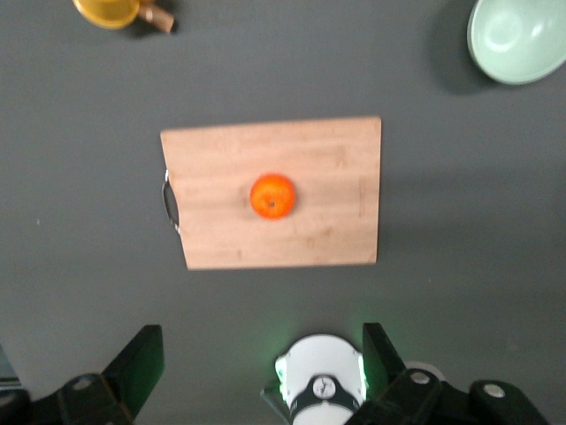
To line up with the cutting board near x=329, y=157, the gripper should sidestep right.
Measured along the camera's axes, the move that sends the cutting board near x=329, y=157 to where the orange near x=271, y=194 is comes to 8.6 centimeters left, 5.8 centimeters down and 2.9 centimeters back.
